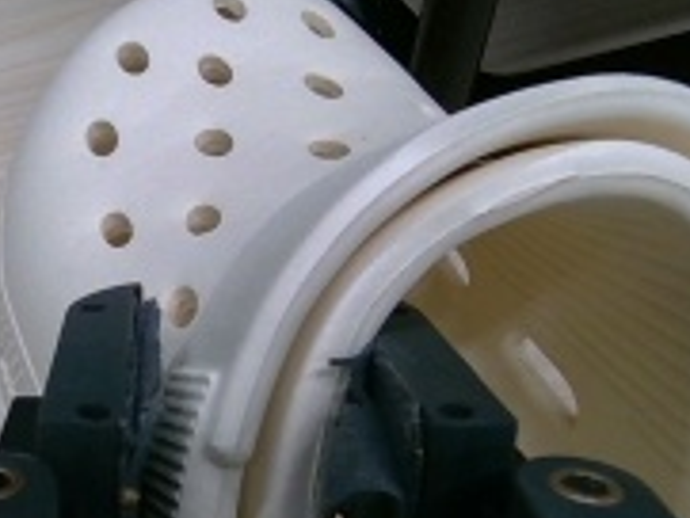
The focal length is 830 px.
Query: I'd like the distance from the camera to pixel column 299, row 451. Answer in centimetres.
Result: 8.3 centimeters
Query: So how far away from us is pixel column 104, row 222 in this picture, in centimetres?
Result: 14.0 centimeters
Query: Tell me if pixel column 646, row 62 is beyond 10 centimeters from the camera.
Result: yes
